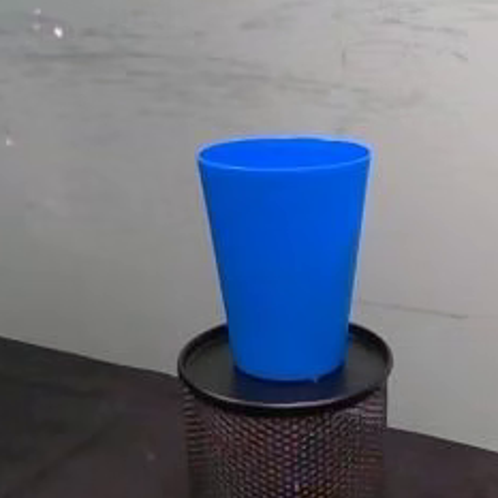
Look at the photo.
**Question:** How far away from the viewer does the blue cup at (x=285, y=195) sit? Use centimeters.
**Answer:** 27.8 centimeters.

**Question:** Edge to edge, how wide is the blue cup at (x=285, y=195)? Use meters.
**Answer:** 0.050 meters.

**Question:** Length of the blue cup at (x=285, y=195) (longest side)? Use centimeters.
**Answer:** 9.5 centimeters.

